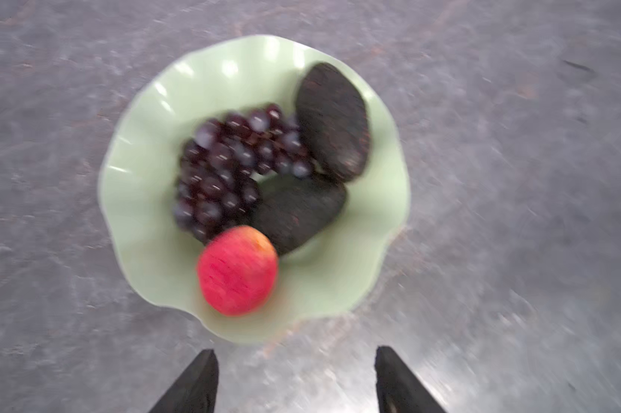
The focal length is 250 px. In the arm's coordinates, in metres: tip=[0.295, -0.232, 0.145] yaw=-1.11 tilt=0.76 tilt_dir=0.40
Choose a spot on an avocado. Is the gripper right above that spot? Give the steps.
Avocado: pixel (330, 103)
Where the gripper would land: (278, 329)
Offset right in the picture ≈ 0.034 m
Offset up in the picture ≈ 0.147 m
Picture right, in the arm's axes = (cos(yaw), sin(yaw)) = (cos(-1.11), sin(-1.11)) = (0.445, -0.896)
Picture up, in the arm's axes = (-sin(yaw), cos(yaw)) = (0.896, 0.445)
Move = offset right · picture right + offset up · picture up = 0.034 · (0.445, -0.896) + 0.147 · (0.896, 0.445) = (0.147, 0.035) m
Target = tip + move = (0.295, -0.232) + (0.147, 0.035) = (0.442, -0.197) m
Length of the move = √(0.147² + 0.035²) = 0.151 m
Lined up (within 0.02 m)? 0.151 ≥ 0.02, so no
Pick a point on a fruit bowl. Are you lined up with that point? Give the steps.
Fruit bowl: pixel (243, 73)
Where the gripper would land: (278, 329)
Offset right in the picture ≈ -0.033 m
Offset up in the picture ≈ 0.205 m
Picture right, in the arm's axes = (cos(yaw), sin(yaw)) = (cos(-1.11), sin(-1.11)) = (0.445, -0.896)
Picture up, in the arm's axes = (-sin(yaw), cos(yaw)) = (0.896, 0.445)
Move = offset right · picture right + offset up · picture up = -0.033 · (0.445, -0.896) + 0.205 · (0.896, 0.445) = (0.169, 0.121) m
Target = tip + move = (0.295, -0.232) + (0.169, 0.121) = (0.464, -0.111) m
Length of the move = √(0.169² + 0.121²) = 0.208 m
Lined up (within 0.02 m)? 0.208 ≥ 0.02, so no
